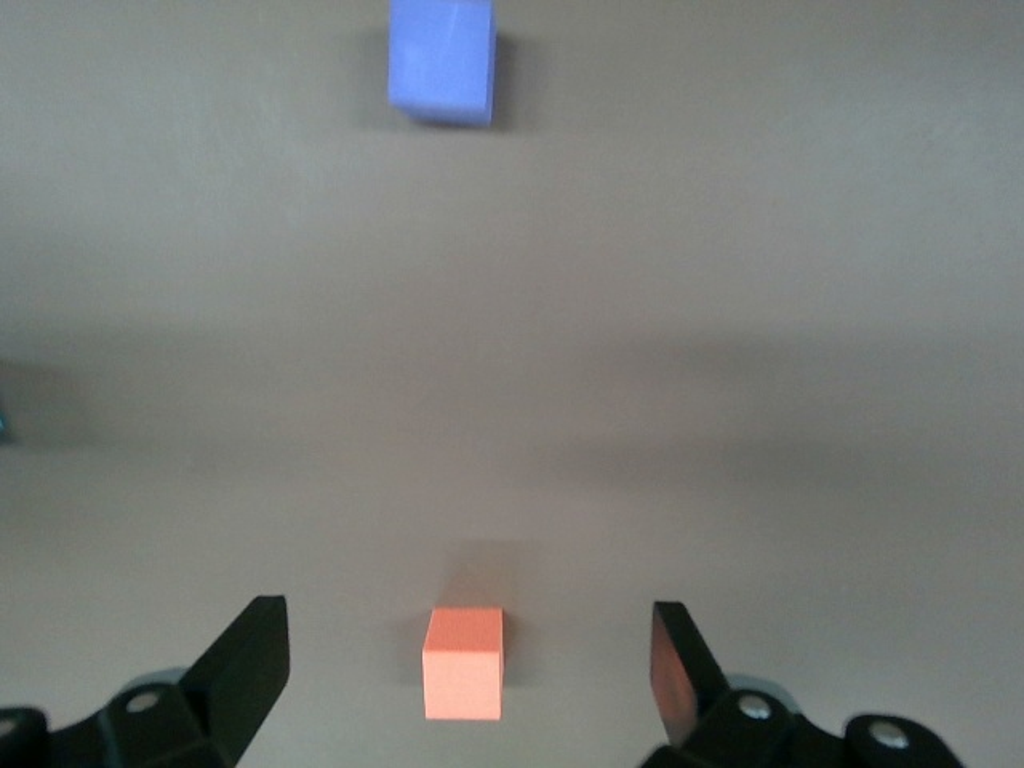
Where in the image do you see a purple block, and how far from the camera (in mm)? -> (442, 60), 364 millimetres
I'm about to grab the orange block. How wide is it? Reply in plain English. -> The orange block: about 62 millimetres.
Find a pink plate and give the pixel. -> I can't find the pink plate in this picture.
